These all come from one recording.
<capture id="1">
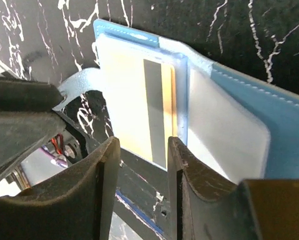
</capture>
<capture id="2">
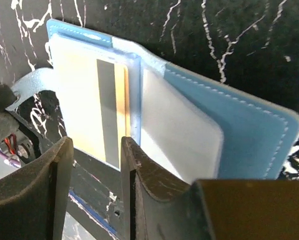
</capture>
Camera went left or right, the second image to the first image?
left
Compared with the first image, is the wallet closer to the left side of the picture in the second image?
yes
